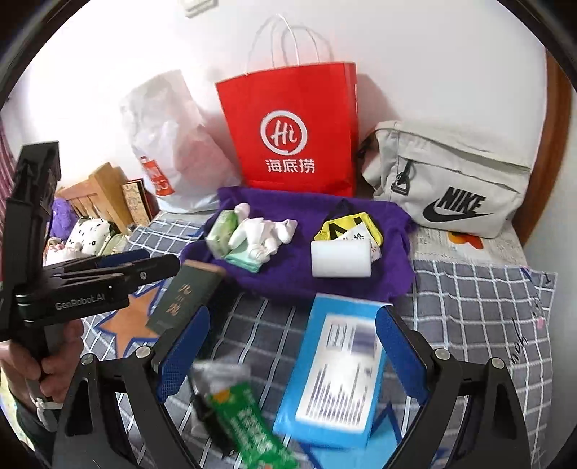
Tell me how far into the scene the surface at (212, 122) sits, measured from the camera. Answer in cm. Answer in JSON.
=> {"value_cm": 47.9}
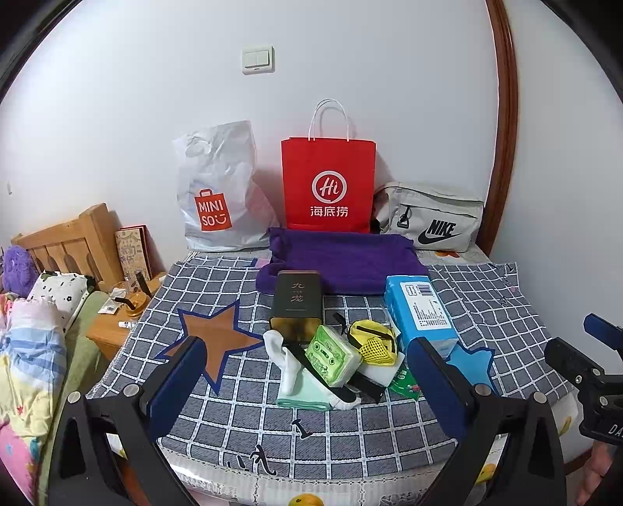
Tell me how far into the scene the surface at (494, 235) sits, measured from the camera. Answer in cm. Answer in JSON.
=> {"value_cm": 69.2}
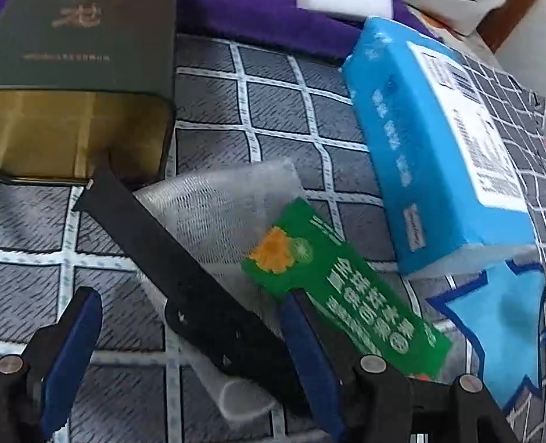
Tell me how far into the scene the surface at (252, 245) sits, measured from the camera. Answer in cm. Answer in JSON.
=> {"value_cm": 16.3}
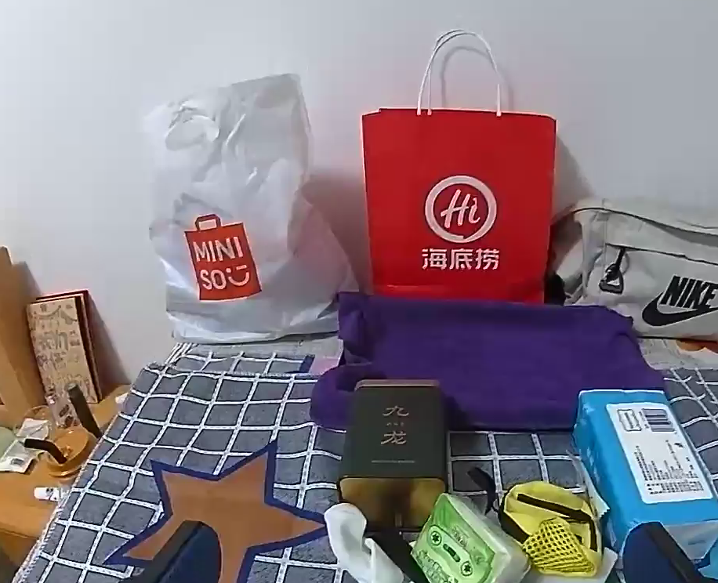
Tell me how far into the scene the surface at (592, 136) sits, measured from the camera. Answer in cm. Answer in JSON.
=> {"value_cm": 62.7}
